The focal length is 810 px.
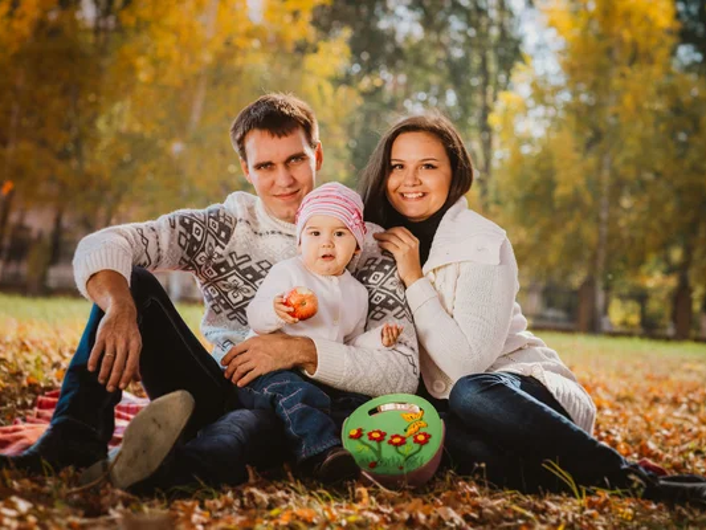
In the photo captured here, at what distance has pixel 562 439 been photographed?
3.21m

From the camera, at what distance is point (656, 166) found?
16414 millimetres

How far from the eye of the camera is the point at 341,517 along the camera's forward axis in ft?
8.63

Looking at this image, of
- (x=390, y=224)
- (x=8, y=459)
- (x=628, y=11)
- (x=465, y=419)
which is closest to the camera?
(x=8, y=459)

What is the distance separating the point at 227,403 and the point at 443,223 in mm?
1274

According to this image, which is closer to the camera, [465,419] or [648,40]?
[465,419]

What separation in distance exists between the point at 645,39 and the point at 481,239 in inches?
571

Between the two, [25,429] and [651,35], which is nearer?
[25,429]

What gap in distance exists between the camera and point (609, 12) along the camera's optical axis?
16.1m

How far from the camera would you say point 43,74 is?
1530cm

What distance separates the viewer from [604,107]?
653 inches

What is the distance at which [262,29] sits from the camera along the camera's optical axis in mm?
15182

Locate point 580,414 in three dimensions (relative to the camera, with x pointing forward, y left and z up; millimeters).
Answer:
(3551, -1004, -657)

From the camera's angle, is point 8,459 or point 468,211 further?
point 468,211

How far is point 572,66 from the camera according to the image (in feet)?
53.9

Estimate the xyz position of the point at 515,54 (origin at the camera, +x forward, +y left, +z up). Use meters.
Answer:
(25.91, -5.23, 6.74)

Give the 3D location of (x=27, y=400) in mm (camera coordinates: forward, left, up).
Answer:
(4537, 1808, -753)

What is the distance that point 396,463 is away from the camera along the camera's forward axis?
124 inches

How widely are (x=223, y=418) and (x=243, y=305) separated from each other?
0.70m

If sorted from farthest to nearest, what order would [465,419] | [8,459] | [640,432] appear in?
[640,432] → [465,419] → [8,459]

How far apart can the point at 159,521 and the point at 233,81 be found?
46.1 ft

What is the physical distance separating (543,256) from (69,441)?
14.7m

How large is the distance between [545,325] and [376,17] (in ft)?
40.0
